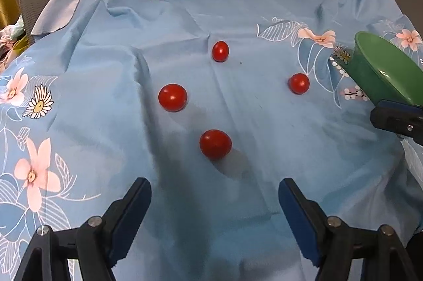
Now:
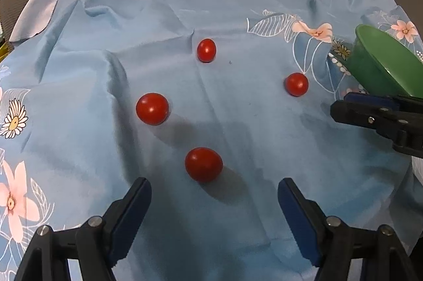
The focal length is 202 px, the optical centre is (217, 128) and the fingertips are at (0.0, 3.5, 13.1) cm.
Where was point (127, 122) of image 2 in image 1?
[150, 107]
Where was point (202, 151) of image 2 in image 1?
[214, 132]
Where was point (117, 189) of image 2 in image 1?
[140, 161]
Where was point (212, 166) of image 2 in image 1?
[223, 146]
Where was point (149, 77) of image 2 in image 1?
[169, 71]
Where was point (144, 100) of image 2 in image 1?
[166, 89]
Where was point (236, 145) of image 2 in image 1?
[244, 131]
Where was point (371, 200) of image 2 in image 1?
[362, 185]
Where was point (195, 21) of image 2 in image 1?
[210, 25]
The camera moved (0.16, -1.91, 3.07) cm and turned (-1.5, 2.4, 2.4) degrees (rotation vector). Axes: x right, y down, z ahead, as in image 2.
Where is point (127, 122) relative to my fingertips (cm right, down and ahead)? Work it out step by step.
In image 1: (150, 107)
Lens distortion: small
Without the rotation = (150, 107) rotated by (1.5, -2.4, -2.4) degrees = (139, 104)
Parallax in y = 104 - 122 = -18 px
Pixels from centre = 104 - 128 = -24 px
Depth = (focal length * move down - pixels from centre * move ahead) / parallax = (202 * (-1.91) - (-24) * 3.07) / (-18) = (-385.82 - (-73.68)) / (-18) = -312.14 / (-18) = 17.3 cm
Right of the camera ~ -8.3 cm
Down from the camera ~ -0.5 cm
Offset = (right, down, depth) - fingertips = (-8.3, -0.5, 17.3) - (0.0, 3.5, 13.1) = (-8.3, -4.0, 4.2) cm
Between the fingers? no
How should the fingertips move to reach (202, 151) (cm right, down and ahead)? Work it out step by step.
In image 1: (214, 132)
Lens distortion: small
Without the rotation = (214, 132) rotated by (1.5, -2.4, -2.4) degrees = (206, 127)
Parallax in y = 127 - 151 = -24 px
Pixels from centre = 127 - 128 = -1 px
Depth = (focal length * move down - pixels from centre * move ahead) / parallax = (202 * (-1.91) - (-1) * 3.07) / (-24) = (-385.82 - (-3.07)) / (-24) = -382.75 / (-24) = 15.9 cm
Right of the camera = (x - centre x) * depth / focal length = (202 - 217) * 15.9 / 202 = -1.2 cm
Down from the camera = (y - centre y) * depth / focal length = (151 - 128) * 15.9 / 202 = 1.8 cm
Offset = (right, down, depth) - fingertips = (-1.2, 1.8, 15.9) - (0.0, 3.5, 13.1) = (-1.2, -1.7, 2.8) cm
Between the fingers? no
